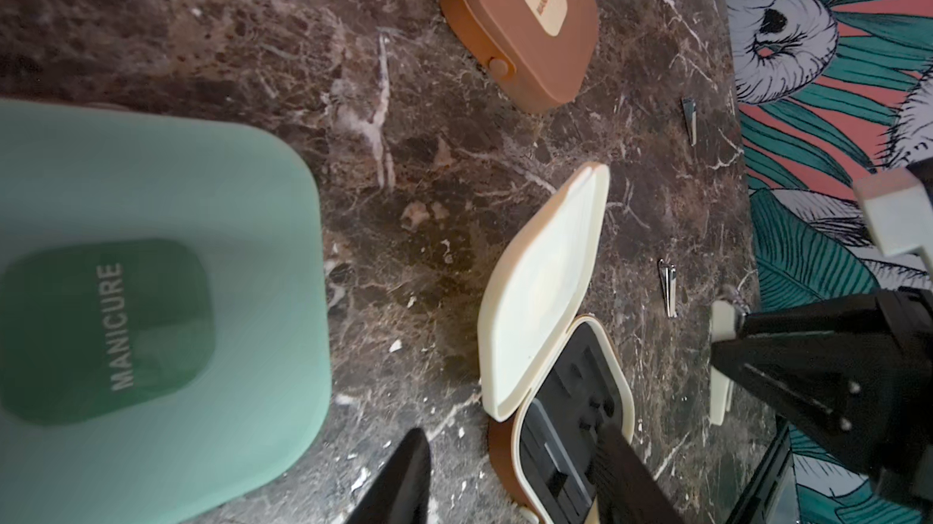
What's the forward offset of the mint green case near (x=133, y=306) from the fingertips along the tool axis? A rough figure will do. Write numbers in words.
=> Two centimetres
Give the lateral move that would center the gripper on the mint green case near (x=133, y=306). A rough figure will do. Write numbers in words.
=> Left: ten centimetres
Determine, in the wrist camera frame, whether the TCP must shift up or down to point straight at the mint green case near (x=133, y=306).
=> Up
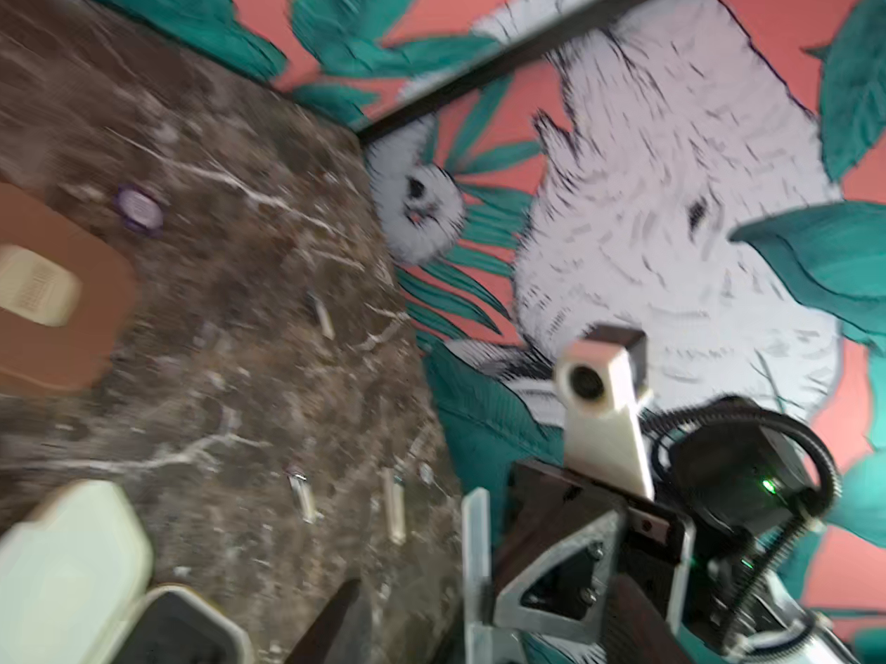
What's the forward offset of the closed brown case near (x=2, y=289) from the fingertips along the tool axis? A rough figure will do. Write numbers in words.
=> Nineteen centimetres
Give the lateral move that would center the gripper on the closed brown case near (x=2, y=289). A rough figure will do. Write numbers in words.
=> Left: twenty-eight centimetres
